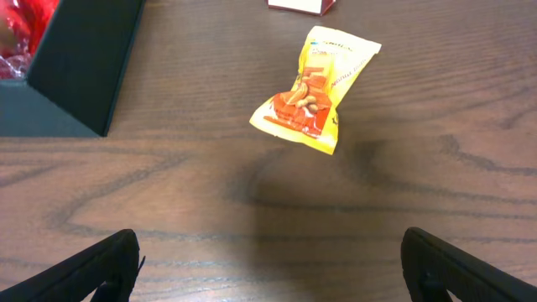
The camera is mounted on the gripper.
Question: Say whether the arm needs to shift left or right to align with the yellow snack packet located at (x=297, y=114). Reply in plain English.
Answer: Aligning the TCP with the yellow snack packet located at (x=297, y=114) requires a shift to the right.

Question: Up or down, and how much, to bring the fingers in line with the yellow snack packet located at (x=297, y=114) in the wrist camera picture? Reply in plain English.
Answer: In the wrist view, the vertical jog that puts the tool tip in line with the yellow snack packet located at (x=297, y=114) is 0.013m up.

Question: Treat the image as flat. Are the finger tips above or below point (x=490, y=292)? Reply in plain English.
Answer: The finger tips appear above point (x=490, y=292) in the image.

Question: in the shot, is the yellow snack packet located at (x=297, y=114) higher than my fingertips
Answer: Yes.

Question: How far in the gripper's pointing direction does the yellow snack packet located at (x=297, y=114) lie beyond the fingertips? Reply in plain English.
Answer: Along where the gripper points, the separation between its tips and the yellow snack packet located at (x=297, y=114) is 0.118m.

